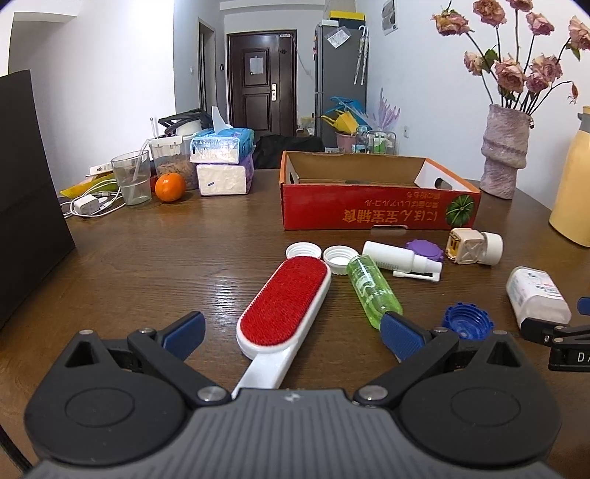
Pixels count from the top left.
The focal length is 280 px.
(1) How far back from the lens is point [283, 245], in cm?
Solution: Close to 37.2 centimetres.
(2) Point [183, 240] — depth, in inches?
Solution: Depth: 15.3 inches.
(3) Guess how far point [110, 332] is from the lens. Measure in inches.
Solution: Somewhere near 9.0 inches.
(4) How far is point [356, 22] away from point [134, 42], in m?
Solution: approx 2.413 metres
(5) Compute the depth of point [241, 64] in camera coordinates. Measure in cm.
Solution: Roughly 387.5 centimetres.
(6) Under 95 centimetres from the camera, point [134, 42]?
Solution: No
